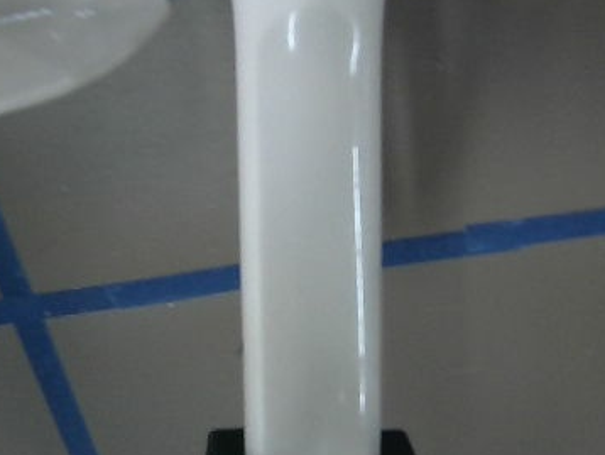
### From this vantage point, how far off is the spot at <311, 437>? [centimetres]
13.2

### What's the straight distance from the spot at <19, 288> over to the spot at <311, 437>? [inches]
5.4

